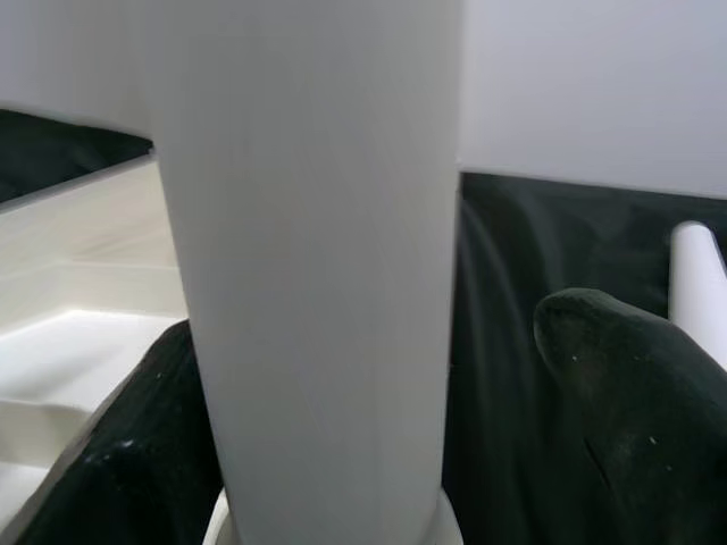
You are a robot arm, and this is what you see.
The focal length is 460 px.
the depth at the point at column 107, row 421?
Answer: roughly 5.9 cm
Quick one: the point at column 304, row 485 or the point at column 578, row 362, which is farther out from the camera?
Answer: the point at column 578, row 362
I want to know how far the point at column 160, row 342 is from the camera.
Answer: roughly 7.4 cm
Say the depth of the point at column 624, row 414.
Answer: roughly 6.8 cm
Compute the depth of the point at column 604, row 468 in camera coordinates.
Answer: roughly 7.2 cm
